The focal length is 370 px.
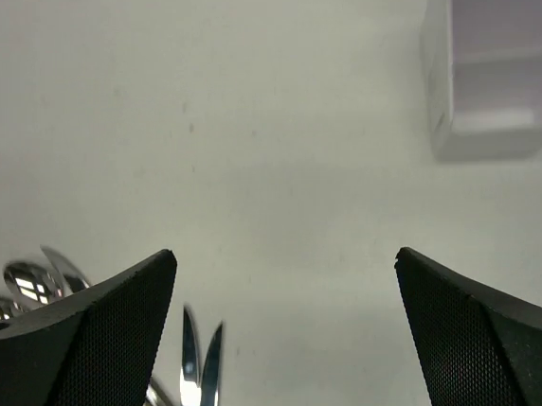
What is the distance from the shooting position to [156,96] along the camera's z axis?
42.6 cm

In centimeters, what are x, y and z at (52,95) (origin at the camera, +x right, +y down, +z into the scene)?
(-26.3, -13.0, 46.0)

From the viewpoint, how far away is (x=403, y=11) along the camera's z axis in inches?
15.07

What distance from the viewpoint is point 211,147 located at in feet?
1.30

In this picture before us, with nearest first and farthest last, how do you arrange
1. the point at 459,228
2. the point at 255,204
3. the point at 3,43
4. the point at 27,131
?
the point at 459,228, the point at 255,204, the point at 27,131, the point at 3,43

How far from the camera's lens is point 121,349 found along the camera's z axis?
0.337 ft

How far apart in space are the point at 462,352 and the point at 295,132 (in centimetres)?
30.9

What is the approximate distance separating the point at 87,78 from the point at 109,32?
0.06m

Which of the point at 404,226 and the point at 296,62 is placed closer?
the point at 404,226

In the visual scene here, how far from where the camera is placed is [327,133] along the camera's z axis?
0.37 metres

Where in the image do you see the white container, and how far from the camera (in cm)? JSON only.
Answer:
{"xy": [503, 64], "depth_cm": 26.3}

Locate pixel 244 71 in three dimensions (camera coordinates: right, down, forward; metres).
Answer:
(-0.028, -0.144, 0.408)

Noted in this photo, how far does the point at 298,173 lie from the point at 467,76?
168mm

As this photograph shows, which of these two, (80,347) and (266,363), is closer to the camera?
(80,347)

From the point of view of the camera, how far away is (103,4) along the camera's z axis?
0.48 metres

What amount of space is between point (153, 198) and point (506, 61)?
1.113 ft

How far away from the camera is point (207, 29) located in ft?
1.42

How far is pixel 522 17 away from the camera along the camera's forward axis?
0.902ft
